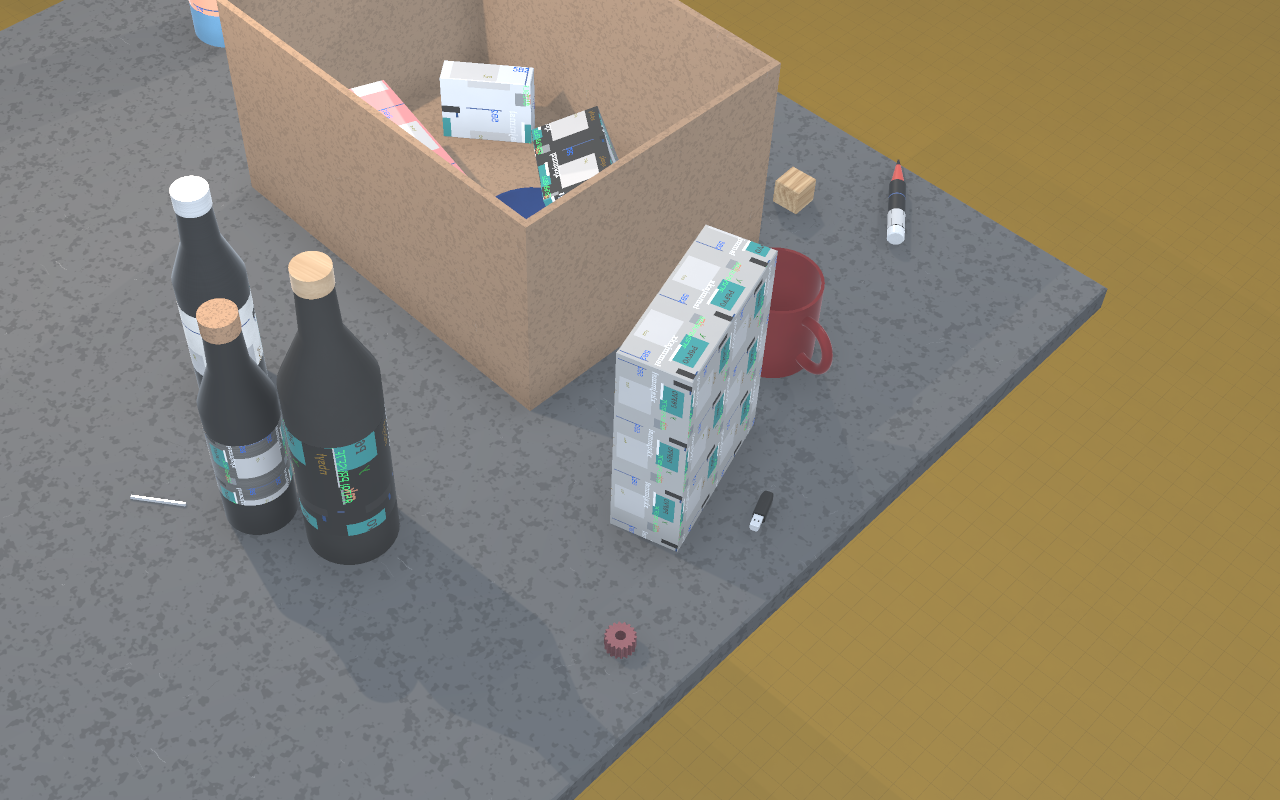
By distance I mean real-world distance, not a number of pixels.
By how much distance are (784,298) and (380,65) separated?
480 millimetres

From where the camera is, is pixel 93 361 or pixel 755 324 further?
pixel 93 361

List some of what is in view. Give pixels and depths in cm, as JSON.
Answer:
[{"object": "box", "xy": [689, 385], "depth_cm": 118.6}, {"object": "bottle", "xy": [243, 427], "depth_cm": 123.7}]

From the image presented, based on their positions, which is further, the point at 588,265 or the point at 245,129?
the point at 245,129

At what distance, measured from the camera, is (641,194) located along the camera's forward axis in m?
1.367

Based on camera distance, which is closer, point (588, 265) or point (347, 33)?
point (588, 265)

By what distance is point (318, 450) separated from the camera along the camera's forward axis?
3.977 feet

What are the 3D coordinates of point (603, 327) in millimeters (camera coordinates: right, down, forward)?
(-32, -64, 1447)

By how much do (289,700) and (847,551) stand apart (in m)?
1.018

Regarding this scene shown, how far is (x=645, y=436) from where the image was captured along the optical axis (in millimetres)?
1253

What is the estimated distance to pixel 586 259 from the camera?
136.1cm

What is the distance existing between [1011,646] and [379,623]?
0.998 meters

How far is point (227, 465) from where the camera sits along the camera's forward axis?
127.2 centimetres

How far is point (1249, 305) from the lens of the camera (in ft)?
7.956

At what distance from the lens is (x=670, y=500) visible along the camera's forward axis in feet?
4.253

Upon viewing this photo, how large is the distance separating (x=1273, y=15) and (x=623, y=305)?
6.347ft

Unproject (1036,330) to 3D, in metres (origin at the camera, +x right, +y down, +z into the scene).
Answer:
(0.368, -0.065, 1.521)

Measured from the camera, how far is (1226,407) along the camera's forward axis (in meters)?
2.292
